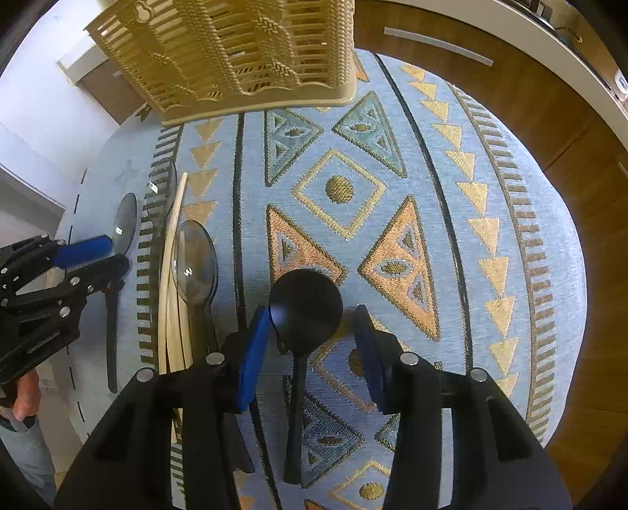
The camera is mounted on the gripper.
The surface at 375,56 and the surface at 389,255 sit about 9.6 inches from each other.
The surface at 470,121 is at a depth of 7.0 inches.
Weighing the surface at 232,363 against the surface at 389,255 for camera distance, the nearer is the surface at 232,363.
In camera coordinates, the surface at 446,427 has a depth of 4.9 inches.
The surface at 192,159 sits 7.7 inches from the camera.
